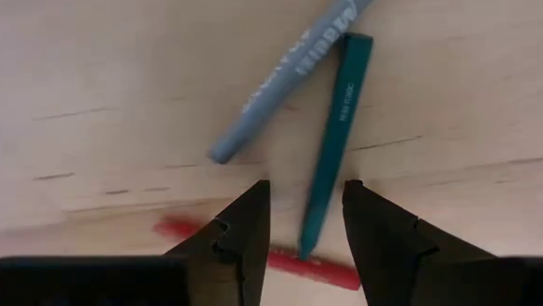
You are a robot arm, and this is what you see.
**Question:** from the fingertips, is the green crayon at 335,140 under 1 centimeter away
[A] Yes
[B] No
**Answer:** [B] No

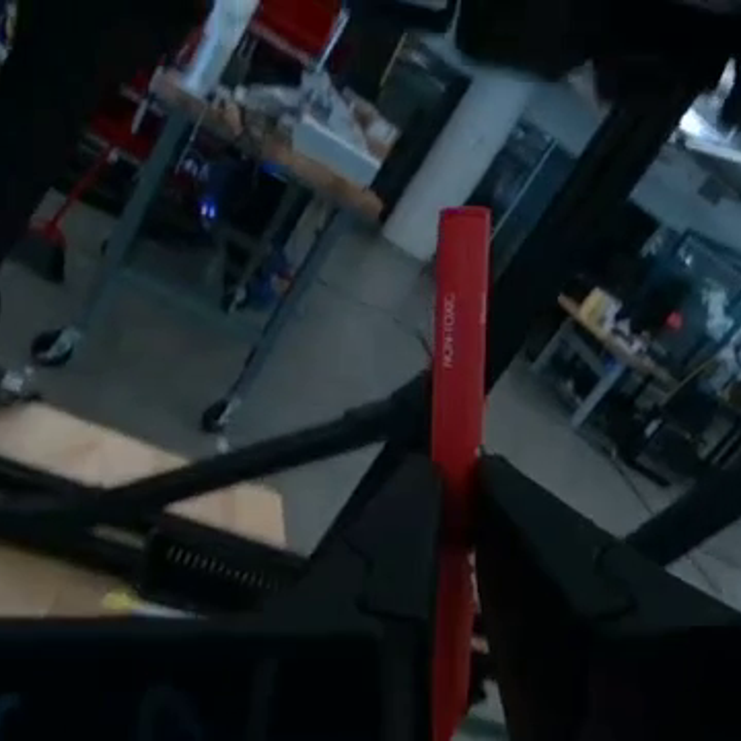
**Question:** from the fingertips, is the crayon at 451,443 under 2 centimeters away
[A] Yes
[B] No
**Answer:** [A] Yes

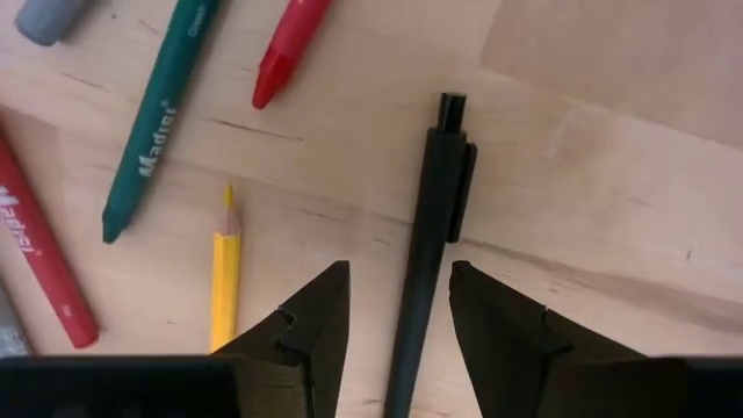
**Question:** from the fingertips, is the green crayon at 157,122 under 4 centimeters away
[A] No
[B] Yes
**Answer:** [A] No

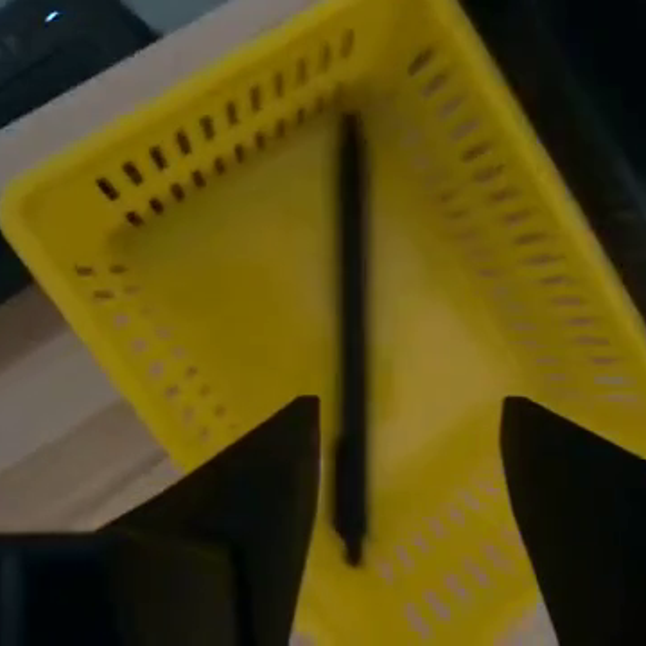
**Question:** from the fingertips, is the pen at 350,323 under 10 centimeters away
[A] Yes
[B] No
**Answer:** [A] Yes

